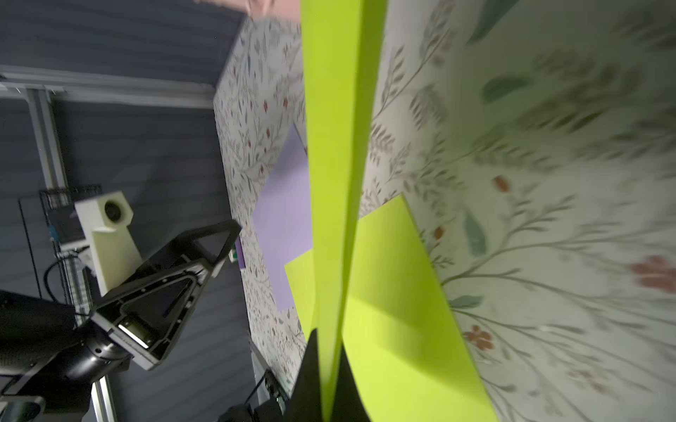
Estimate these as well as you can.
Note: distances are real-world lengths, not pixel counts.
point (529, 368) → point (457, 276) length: 6cm
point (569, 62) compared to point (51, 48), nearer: point (569, 62)
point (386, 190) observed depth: 20cm
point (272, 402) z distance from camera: 55cm
